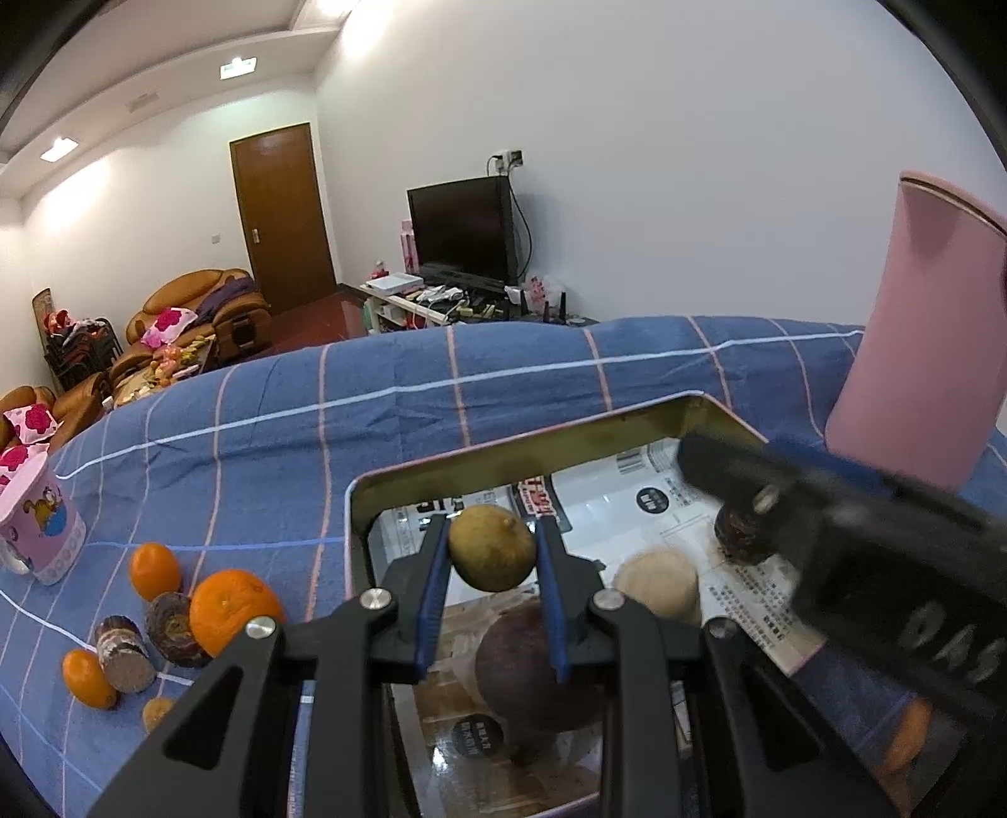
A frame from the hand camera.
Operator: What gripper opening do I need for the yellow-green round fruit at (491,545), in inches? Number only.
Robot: 1.0
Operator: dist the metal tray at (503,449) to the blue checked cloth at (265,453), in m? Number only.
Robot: 0.161
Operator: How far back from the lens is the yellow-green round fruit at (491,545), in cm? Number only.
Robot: 10.2
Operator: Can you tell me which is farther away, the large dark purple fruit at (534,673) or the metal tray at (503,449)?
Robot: metal tray
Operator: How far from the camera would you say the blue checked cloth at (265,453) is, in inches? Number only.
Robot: 8.9
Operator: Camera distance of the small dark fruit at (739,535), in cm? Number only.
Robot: 14.5
